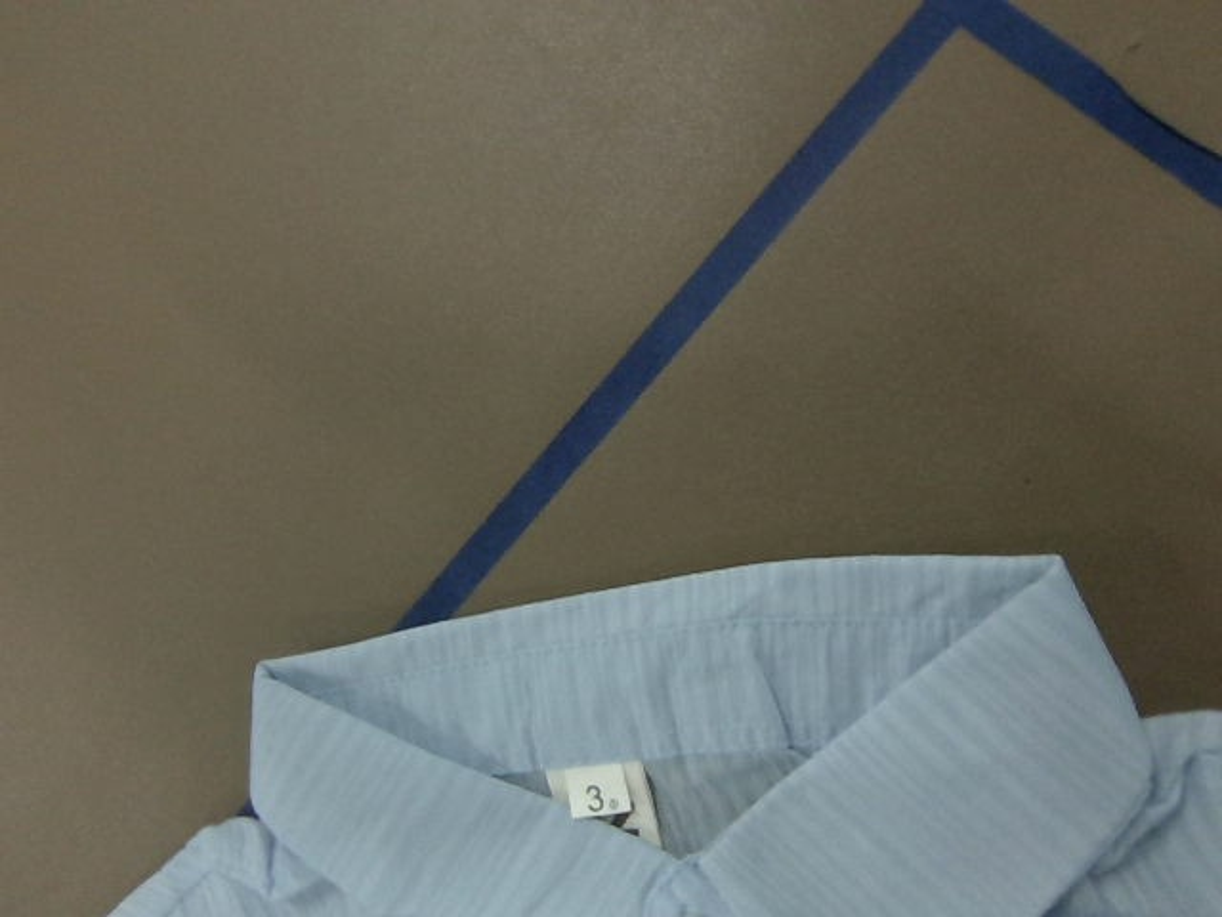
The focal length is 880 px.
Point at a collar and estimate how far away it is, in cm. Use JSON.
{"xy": [948, 688], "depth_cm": 19.1}
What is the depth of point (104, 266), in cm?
26.9
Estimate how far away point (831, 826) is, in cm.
19.9
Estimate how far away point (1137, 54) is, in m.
0.19
